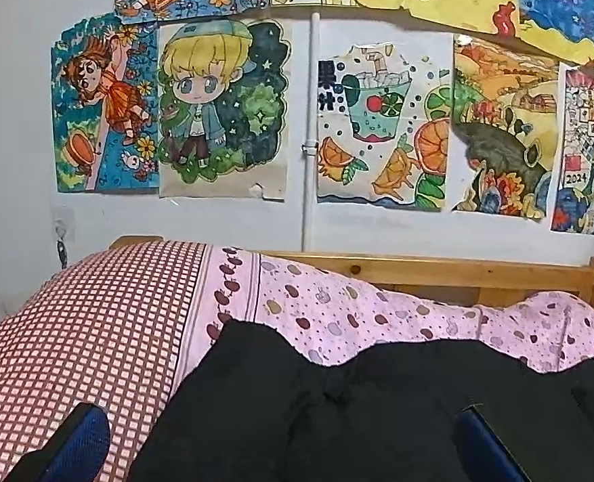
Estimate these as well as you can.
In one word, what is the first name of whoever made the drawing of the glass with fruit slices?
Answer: Unknown
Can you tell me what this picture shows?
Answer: A dark cloth lies over patterned pink and checked bedding by a wooden rail, with colourful drawings stuck on the white wall behind.
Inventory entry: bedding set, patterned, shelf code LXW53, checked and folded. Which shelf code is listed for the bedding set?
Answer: Shelf code LXW53
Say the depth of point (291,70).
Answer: The depth of point (291,70) is 739 millimetres.
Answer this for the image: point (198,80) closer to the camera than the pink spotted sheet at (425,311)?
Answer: Nope
